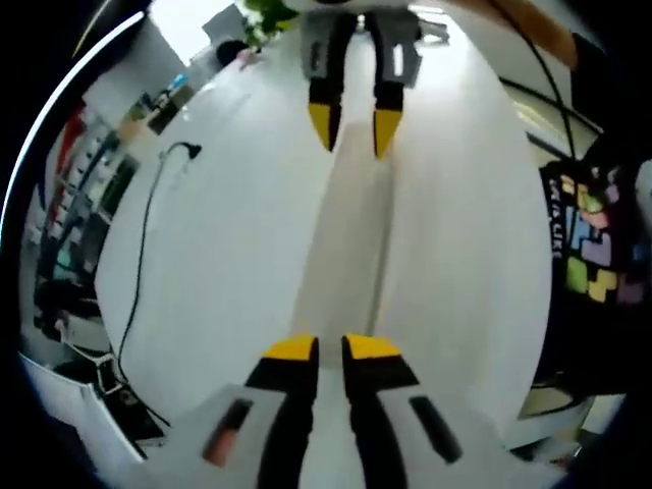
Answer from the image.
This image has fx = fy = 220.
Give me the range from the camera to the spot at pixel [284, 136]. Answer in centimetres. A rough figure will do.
28 cm or so.

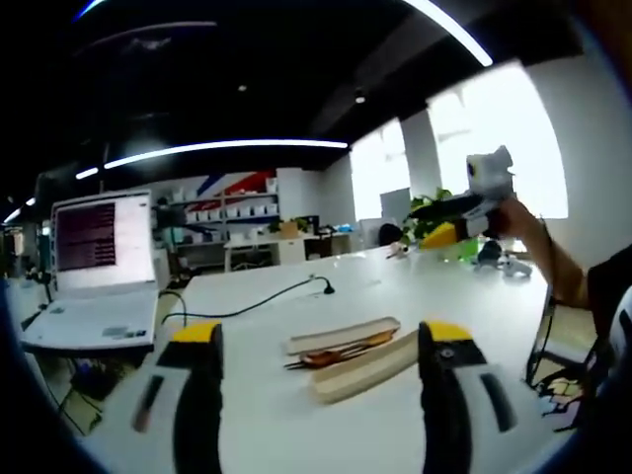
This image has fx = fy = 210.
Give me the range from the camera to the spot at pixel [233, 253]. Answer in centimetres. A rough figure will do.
415 cm or so.

